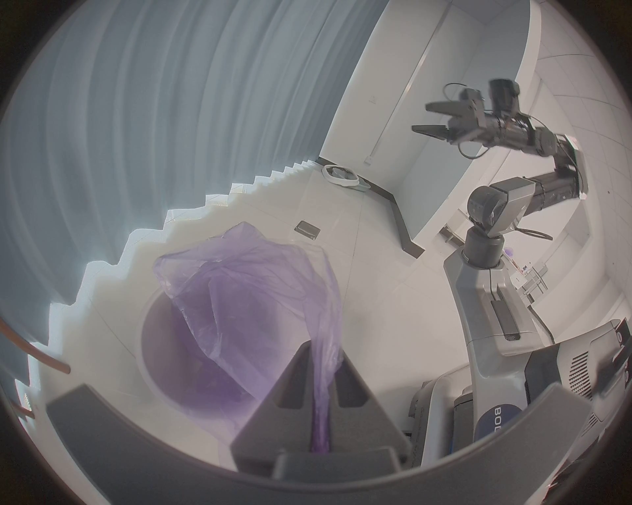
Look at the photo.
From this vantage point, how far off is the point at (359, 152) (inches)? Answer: Maybe 70.4 inches.
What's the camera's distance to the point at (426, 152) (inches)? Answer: Roughly 56.8 inches from the viewpoint.
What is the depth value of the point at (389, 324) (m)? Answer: The depth is 0.631 metres.
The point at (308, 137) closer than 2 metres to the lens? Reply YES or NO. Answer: YES
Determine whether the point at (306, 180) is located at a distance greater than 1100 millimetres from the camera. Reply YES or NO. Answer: YES
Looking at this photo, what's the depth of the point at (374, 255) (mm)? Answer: Close to 951 millimetres.
